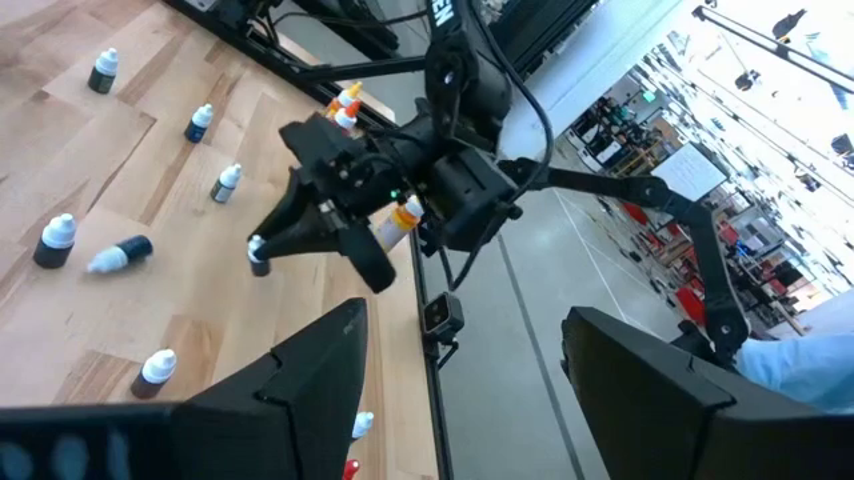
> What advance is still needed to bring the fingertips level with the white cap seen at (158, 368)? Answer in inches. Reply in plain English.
Projected onto the approach axis, the distance from the fingertips to the white cap seen at (158, 368) comes to 5.4 inches.
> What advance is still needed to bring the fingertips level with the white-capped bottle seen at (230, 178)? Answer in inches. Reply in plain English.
Projected onto the approach axis, the distance from the fingertips to the white-capped bottle seen at (230, 178) comes to 13.2 inches.
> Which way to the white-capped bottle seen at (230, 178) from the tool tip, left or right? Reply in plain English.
In the photo, the white-capped bottle seen at (230, 178) is found to the left of the gripper.
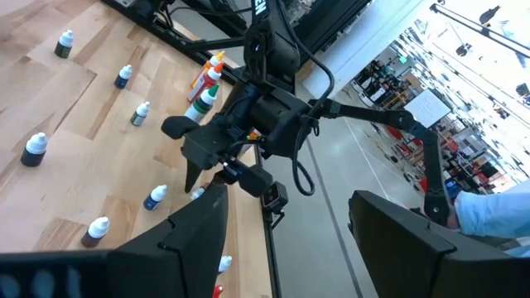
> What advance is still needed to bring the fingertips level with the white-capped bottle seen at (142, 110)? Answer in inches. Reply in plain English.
Projected onto the approach axis, the distance from the fingertips to the white-capped bottle seen at (142, 110) comes to 13.2 inches.
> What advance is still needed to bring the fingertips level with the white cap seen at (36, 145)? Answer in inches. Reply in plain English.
Projected onto the approach axis, the distance from the fingertips to the white cap seen at (36, 145) comes to 7.0 inches.
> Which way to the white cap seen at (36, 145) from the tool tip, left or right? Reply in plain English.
In the photo, the white cap seen at (36, 145) is found to the left of the gripper.
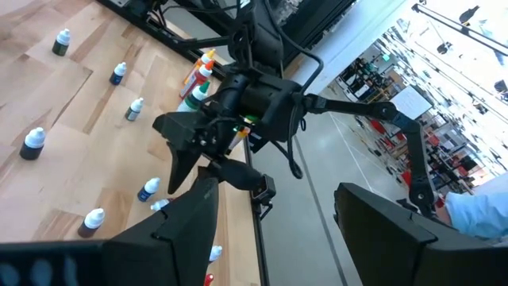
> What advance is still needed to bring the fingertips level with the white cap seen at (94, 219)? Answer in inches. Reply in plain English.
Projected onto the approach axis, the distance from the fingertips to the white cap seen at (94, 219) comes to 5.4 inches.
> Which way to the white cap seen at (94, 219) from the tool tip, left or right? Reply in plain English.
In the photo, the white cap seen at (94, 219) is found to the left of the gripper.
